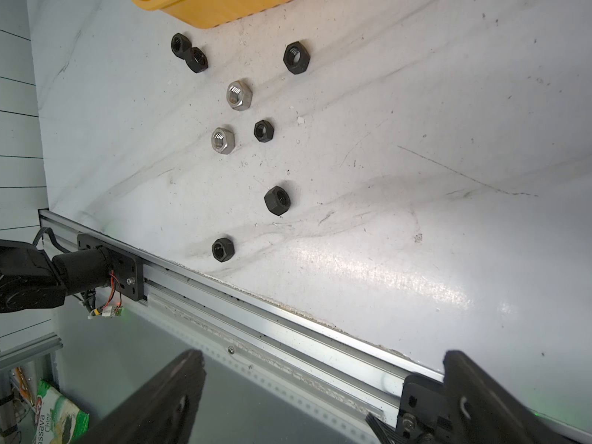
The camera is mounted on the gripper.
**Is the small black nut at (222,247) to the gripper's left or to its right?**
left

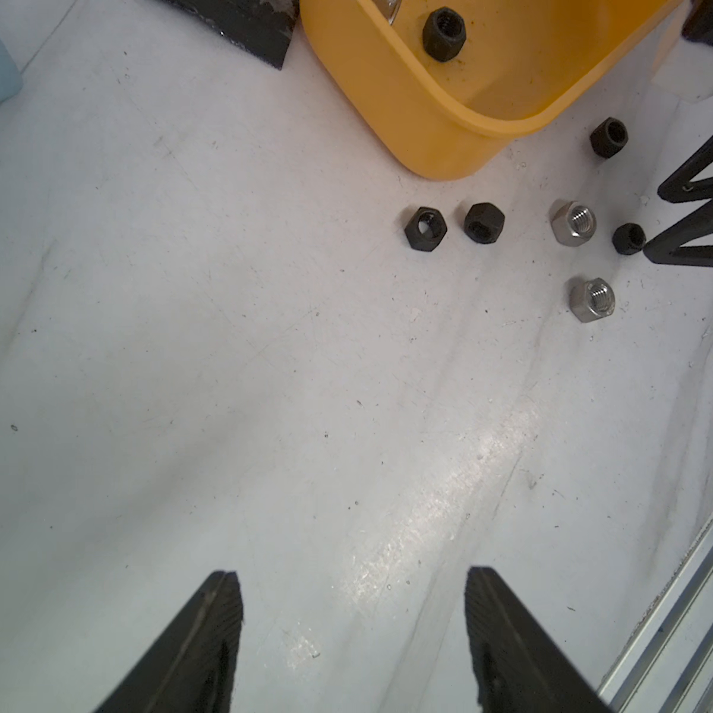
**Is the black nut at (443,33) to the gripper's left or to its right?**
right

